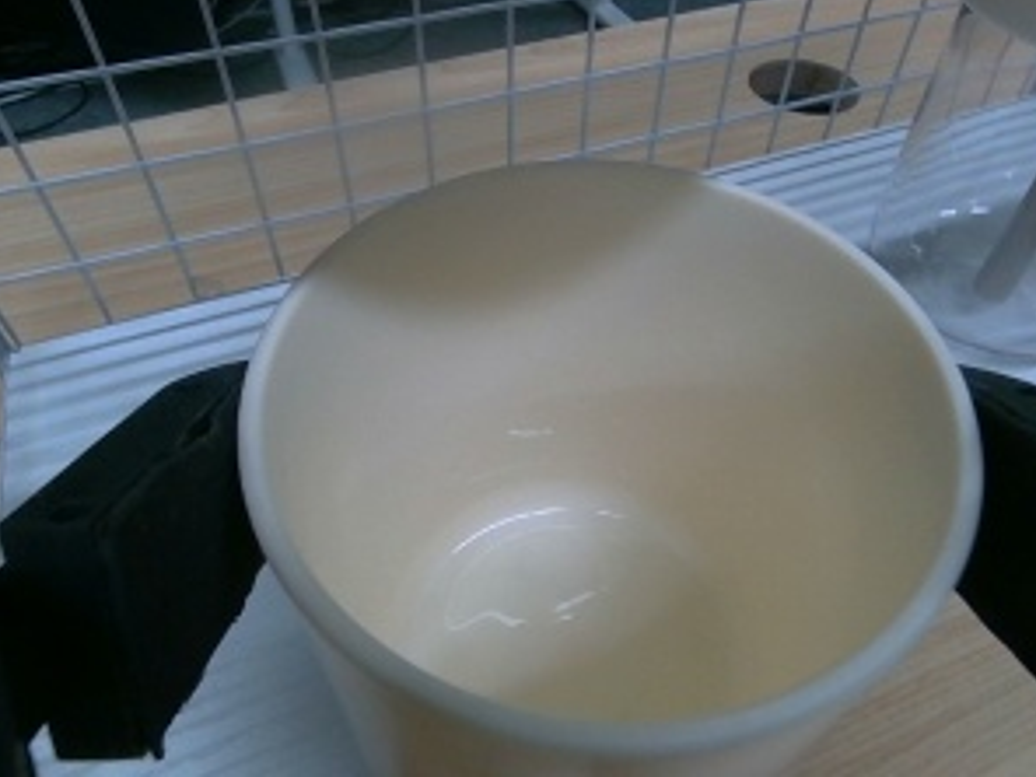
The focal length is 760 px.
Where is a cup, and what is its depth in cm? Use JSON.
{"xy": [610, 439], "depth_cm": 13.5}
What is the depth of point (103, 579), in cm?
6.3
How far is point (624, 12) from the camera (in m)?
1.624
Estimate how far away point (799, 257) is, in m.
0.097
